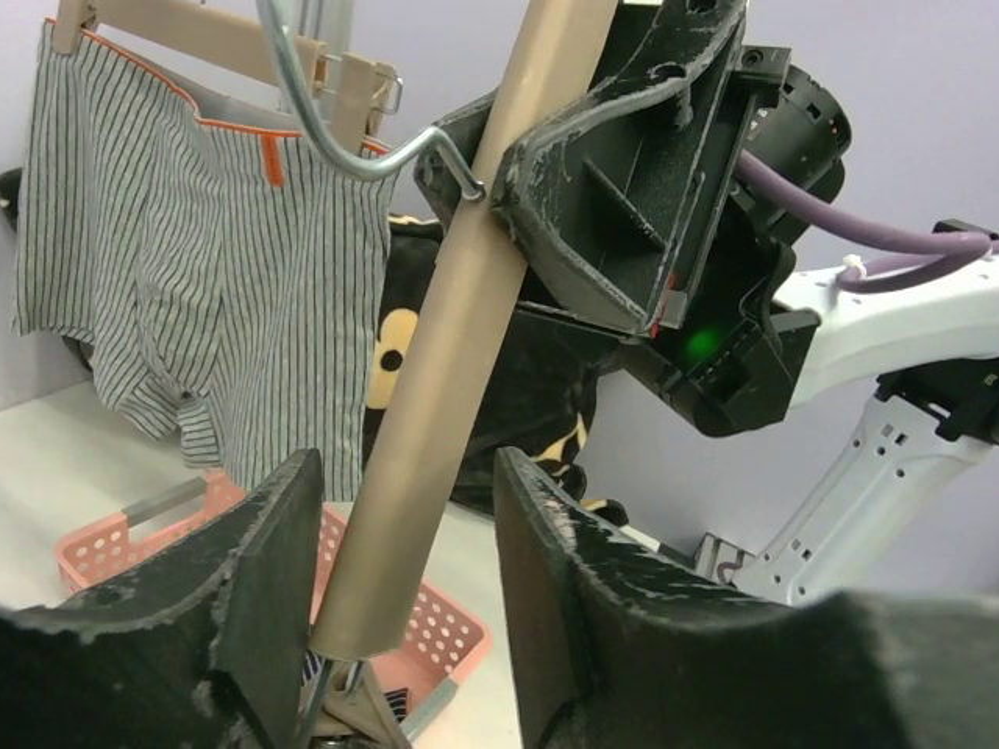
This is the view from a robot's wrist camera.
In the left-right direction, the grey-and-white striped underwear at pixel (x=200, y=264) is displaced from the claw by 0.14 meters to the left.
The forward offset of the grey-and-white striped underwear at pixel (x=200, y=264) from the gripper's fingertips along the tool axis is 0.26 meters.
